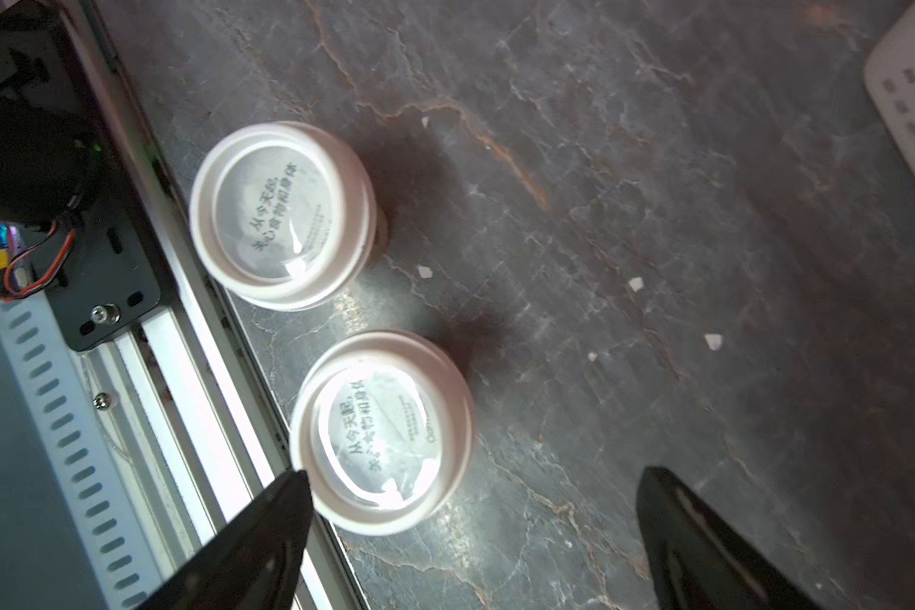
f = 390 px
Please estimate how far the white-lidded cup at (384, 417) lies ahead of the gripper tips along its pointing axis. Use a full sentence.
For the fingertips to be even with the white-lidded cup at (384, 417), the arm must advance 0.06 m.

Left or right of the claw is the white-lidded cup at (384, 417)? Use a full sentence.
In this image, the white-lidded cup at (384, 417) sits on the gripper's left.

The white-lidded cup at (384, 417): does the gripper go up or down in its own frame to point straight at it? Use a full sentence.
To aim directly at the white-lidded cup at (384, 417), the end effector must shift, in its own frame, down.

